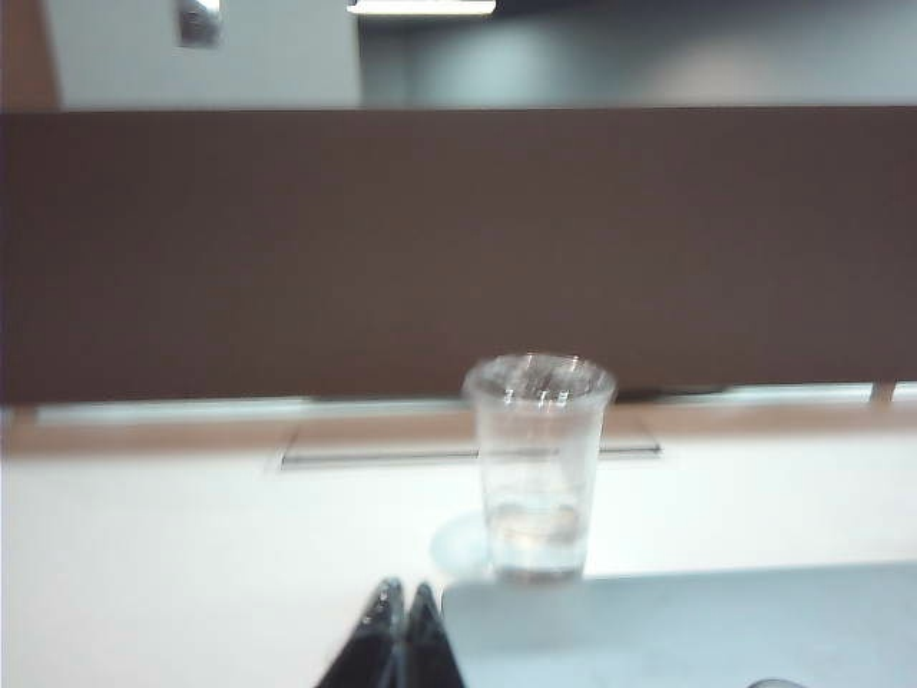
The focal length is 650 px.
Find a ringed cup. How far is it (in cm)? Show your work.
Pixel: (538, 466)
Edges: (539, 354), (539, 578)
Size in pixels = 578 - 354 = 224 px
Real size ≈ 14.3 cm
Depth = focal length * real size / size in pixels = 650 * 14.3 / 224 = 41.5 cm
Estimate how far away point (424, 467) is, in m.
0.612
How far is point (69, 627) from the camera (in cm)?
40.3
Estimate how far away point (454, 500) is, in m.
0.552
